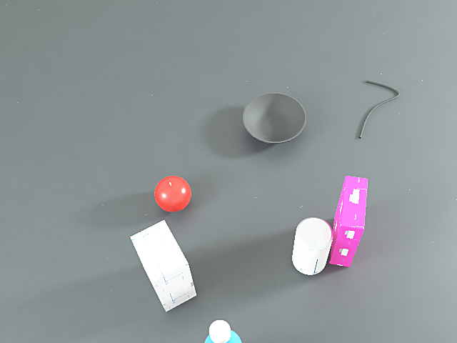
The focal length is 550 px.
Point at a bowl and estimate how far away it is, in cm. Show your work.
Location: (274, 118)
Edges: (243, 118), (305, 118)
Size in pixels = 305 - 243 = 62 px
True size ~ 14.0 cm
Depth = focal length * true size / size in pixels = 550 * 14.0 / 62 = 124.2 cm
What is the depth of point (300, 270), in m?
1.05
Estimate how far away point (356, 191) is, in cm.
96.1
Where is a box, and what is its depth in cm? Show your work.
Location: (165, 265)
Edges: (147, 274), (183, 256)
Size in pixels = sqrt((183 - 147)**2 + (274 - 256)**2) = 40 px
True size ~ 6.7 cm
Depth = focal length * true size / size in pixels = 550 * 6.7 / 40 = 92.1 cm
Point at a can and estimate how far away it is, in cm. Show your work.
Location: (312, 245)
Edges: (294, 242), (329, 249)
Size in pixels = sqrt((329 - 294)**2 + (249 - 242)**2) = 36 px
True size ~ 6.3 cm
Depth = focal length * true size / size in pixels = 550 * 6.3 / 36 = 96.2 cm
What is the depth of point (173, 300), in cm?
100.3
